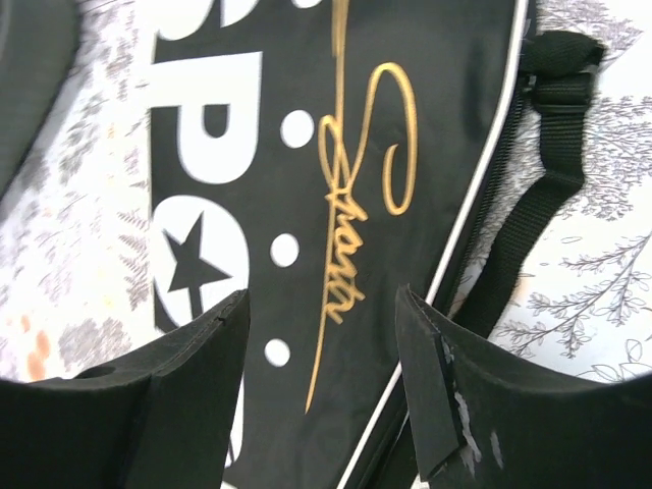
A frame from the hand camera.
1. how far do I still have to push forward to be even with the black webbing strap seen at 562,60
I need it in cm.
~9 centimetres.
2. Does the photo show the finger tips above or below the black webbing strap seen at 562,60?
Below.
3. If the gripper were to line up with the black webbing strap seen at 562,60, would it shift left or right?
Right.
